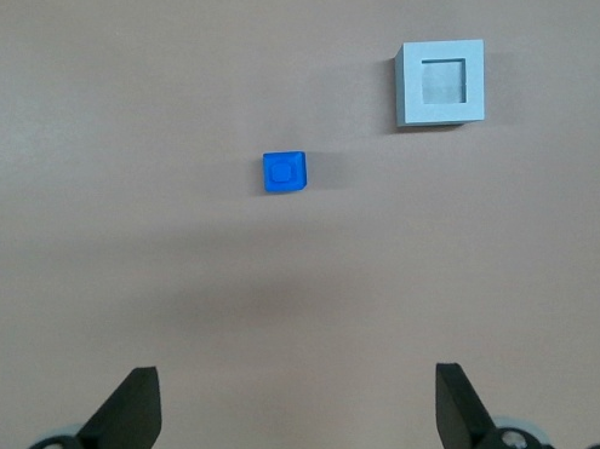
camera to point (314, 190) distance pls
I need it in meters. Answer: 0.624 m from the camera.
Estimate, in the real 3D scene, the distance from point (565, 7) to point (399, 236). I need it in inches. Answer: approx 14.4 in
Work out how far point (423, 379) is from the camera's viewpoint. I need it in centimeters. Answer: Estimated at 65.0 cm.
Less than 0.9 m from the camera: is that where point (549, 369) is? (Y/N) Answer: Y
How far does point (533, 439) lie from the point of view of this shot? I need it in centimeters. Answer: Estimated at 9.2 cm.
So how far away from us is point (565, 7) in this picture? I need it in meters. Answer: Close to 0.562 m.
